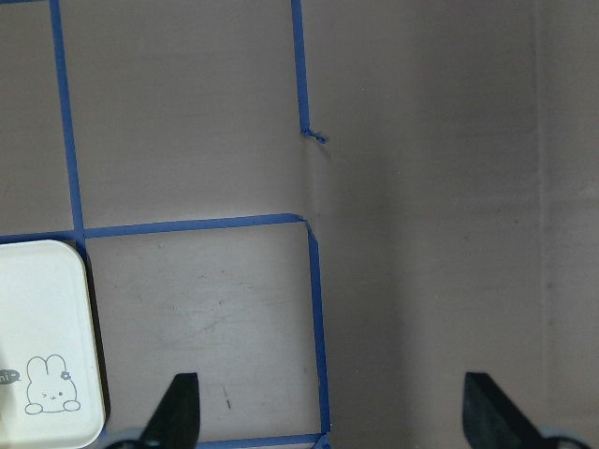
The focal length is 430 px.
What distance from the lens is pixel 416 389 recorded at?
466 mm

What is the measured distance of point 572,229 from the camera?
0.45 meters

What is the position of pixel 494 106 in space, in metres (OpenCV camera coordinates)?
(0.197, -0.123, 0.443)

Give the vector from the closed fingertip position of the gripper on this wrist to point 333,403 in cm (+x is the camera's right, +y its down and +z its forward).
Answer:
(2.2, 13.3, 30.7)

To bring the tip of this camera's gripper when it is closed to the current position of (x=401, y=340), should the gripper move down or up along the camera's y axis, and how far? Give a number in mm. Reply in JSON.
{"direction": "down", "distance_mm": 64}

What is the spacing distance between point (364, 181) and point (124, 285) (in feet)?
0.90

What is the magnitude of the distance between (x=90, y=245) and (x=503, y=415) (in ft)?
1.42

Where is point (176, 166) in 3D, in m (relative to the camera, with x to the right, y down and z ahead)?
(-0.129, -0.061, 0.446)

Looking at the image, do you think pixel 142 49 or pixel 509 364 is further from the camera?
pixel 509 364

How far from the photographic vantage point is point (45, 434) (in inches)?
18.35

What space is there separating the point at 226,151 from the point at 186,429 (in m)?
0.35

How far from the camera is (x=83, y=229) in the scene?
0.45m

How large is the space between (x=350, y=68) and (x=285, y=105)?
0.245 ft

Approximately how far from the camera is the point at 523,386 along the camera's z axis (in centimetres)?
46.6

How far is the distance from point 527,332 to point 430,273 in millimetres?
123

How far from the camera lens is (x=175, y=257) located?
453 millimetres

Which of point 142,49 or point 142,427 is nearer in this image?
point 142,49

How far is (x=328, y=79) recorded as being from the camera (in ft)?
1.44

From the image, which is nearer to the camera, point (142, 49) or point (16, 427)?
point (142, 49)

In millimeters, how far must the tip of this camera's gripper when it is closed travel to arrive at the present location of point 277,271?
298

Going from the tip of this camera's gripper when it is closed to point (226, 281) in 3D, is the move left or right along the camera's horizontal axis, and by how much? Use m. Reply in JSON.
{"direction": "left", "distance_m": 0.092}

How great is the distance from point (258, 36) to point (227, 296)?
0.879 ft

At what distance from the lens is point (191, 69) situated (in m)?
0.44

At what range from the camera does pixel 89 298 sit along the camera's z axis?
0.45 m

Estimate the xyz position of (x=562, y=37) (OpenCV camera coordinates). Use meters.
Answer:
(0.264, -0.191, 0.438)
